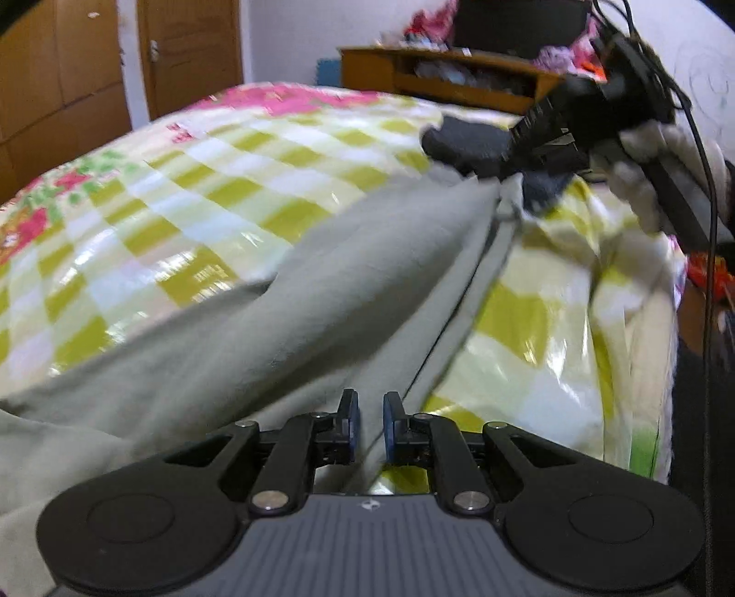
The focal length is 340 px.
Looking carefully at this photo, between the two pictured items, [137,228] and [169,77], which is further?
[169,77]

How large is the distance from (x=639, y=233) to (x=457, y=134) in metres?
0.27

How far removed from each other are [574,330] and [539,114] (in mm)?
172

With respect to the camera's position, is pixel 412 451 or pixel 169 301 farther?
pixel 169 301

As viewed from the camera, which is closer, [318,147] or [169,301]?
[169,301]

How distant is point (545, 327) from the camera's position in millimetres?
201

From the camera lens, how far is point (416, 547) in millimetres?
48

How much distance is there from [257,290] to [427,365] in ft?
0.45

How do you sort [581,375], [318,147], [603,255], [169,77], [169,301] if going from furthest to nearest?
[169,77] > [318,147] > [603,255] > [169,301] > [581,375]

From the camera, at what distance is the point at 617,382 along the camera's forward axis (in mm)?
160

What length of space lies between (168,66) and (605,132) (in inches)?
114.81

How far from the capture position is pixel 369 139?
0.47 meters

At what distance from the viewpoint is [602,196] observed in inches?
14.08

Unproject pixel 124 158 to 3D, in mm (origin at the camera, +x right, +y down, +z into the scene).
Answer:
(-496, -326, 501)

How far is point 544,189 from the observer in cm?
33.9

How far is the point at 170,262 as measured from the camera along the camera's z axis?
0.26 meters

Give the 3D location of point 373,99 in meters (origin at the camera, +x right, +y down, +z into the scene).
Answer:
(0.010, -0.573, 0.760)

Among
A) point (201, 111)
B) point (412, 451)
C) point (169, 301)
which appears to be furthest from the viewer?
point (201, 111)

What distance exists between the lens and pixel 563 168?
24.8 centimetres

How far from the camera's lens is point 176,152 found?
0.45 m

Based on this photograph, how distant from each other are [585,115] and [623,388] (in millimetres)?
184

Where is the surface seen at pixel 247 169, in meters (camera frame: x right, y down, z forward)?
(-0.157, -0.192, 0.389)

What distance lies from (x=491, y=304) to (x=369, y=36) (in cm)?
212.8
